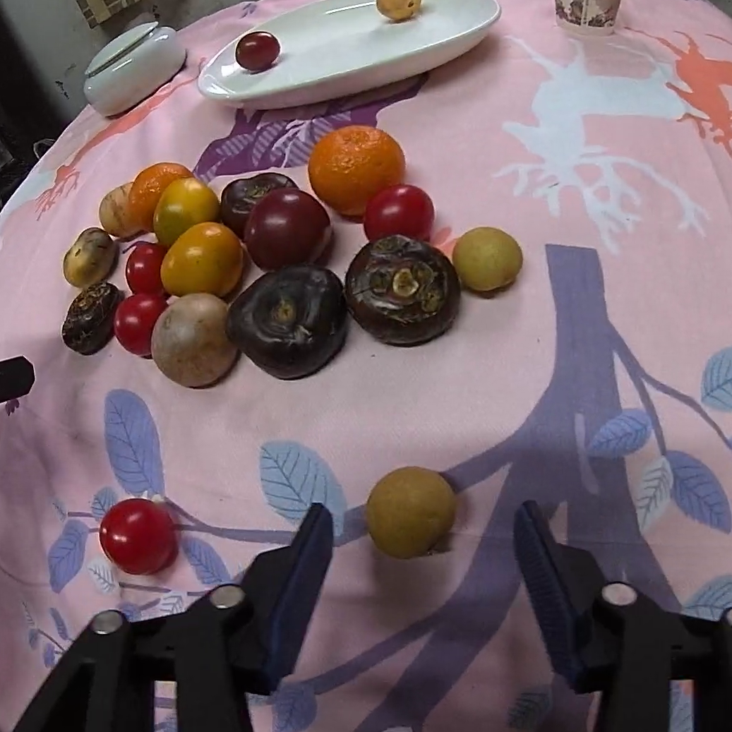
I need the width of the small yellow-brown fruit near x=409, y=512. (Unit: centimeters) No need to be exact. ~3 cm.
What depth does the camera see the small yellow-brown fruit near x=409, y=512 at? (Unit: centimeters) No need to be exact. ~12 cm.
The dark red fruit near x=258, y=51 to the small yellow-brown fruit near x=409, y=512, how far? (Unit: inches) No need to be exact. ~15 in.
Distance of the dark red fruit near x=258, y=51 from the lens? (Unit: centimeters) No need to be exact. ~26 cm.
